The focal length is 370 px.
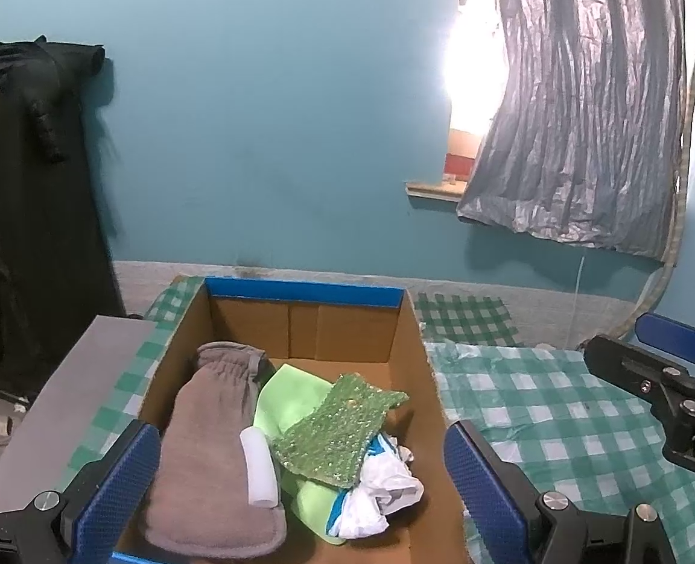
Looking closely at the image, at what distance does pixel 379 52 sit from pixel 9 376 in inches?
60.13

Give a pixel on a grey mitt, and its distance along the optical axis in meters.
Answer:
(206, 455), 0.236 meters

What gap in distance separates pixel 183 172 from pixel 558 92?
1149 mm

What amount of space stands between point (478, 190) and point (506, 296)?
0.443m

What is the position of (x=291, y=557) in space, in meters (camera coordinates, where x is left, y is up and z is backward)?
(0.039, -0.223, -0.238)

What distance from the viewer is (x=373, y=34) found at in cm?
82.7

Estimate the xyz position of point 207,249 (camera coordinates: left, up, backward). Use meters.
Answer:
(0.457, 0.115, -1.160)

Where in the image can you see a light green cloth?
[288, 397]

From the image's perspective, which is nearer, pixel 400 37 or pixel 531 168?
pixel 400 37

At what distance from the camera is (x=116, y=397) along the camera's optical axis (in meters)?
0.354

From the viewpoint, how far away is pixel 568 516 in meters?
0.060

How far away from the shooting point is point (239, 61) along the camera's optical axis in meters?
0.853

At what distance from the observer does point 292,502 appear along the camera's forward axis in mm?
264

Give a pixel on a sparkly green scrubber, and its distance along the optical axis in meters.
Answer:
(339, 425), 0.286 meters

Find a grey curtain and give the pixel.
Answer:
[586, 81]

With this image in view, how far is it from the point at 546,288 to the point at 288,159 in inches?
38.89

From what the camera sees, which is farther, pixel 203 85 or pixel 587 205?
pixel 587 205

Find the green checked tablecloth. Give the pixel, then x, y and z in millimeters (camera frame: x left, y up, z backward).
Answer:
(562, 437), at (-273, -180, -372)

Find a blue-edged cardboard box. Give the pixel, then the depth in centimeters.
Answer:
(303, 295), 40.1 centimeters

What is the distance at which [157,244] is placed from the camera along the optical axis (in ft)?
3.763

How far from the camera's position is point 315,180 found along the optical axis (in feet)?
3.438

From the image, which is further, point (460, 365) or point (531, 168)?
point (531, 168)

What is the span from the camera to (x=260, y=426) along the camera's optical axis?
0.282m
